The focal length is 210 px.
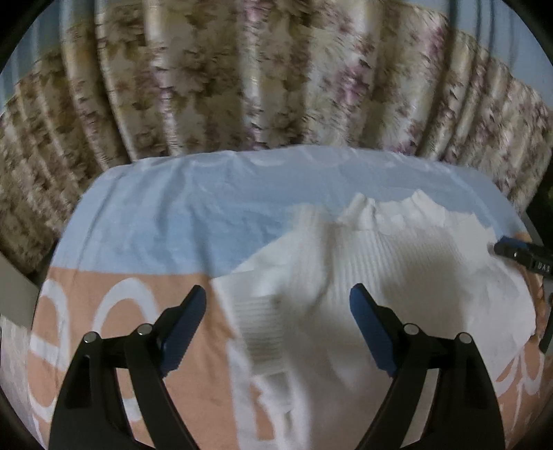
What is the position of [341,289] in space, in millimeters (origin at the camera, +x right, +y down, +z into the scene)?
(60, 58, 186)

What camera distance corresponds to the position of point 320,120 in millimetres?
526

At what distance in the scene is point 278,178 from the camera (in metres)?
0.304

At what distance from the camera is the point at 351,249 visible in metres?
0.219

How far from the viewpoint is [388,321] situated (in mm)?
75

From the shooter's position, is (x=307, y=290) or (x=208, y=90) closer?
(x=307, y=290)

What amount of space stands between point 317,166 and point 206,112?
34.9 cm

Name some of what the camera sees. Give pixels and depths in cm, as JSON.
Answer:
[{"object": "white sweater", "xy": [397, 263], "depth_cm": 21.0}]

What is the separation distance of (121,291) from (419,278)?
334 mm

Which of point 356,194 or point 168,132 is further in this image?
point 168,132

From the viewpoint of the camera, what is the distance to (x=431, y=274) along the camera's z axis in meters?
0.200

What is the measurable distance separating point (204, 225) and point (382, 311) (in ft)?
0.705

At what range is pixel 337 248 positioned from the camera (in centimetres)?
21.8

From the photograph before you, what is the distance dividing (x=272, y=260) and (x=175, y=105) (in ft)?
1.358

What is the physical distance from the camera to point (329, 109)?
0.478 meters

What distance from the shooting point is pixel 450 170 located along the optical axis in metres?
0.347

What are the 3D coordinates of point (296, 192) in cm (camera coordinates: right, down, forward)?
(2.7, -4.6, 28.6)
